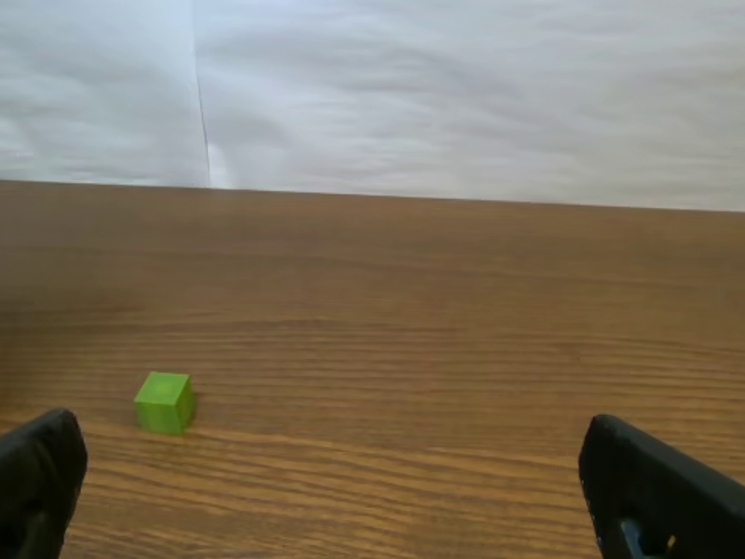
Input: For my lab report, what is the width of the green cube?
Options: 6.4 centimeters | 3.6 centimeters
Output: 3.6 centimeters
Input: How far is the green cube from where the picture was taken?
Options: 54.2 centimeters | 17.1 centimeters | 96.3 centimeters | 30.5 centimeters
Output: 30.5 centimeters
